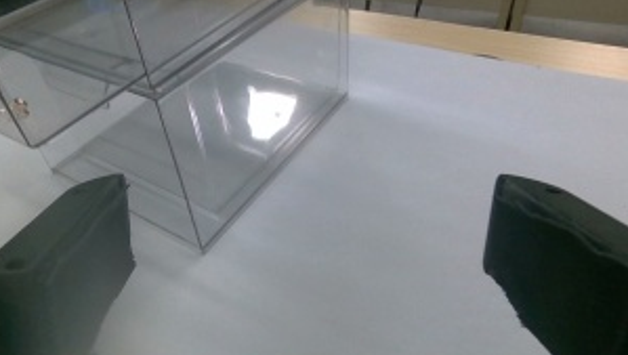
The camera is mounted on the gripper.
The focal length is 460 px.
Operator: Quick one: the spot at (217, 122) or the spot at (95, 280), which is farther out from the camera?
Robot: the spot at (217, 122)
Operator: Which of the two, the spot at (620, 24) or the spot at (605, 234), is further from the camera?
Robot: the spot at (620, 24)
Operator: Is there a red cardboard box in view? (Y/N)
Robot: N
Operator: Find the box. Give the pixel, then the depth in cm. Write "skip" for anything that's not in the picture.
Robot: (169, 74), 19.2 cm
